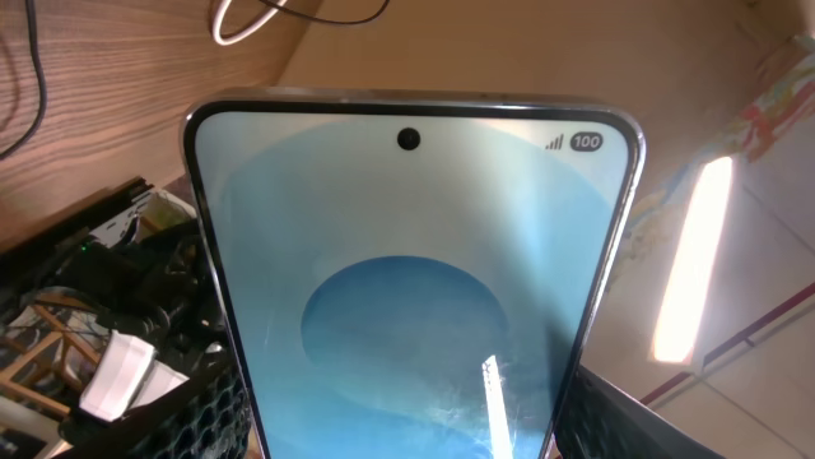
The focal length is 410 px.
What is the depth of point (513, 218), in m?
0.071
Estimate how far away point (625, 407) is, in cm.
7.0
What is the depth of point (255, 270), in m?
0.078
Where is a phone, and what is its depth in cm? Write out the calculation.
Position in the image: (411, 214)
Endpoints: (214, 274), (606, 274)
Size in pixels = 606 - 214 = 392 px
Real size ≈ 7.4 cm
Distance = focal length * real size / size in pixels = 410 * 7.4 / 392 = 7.7 cm
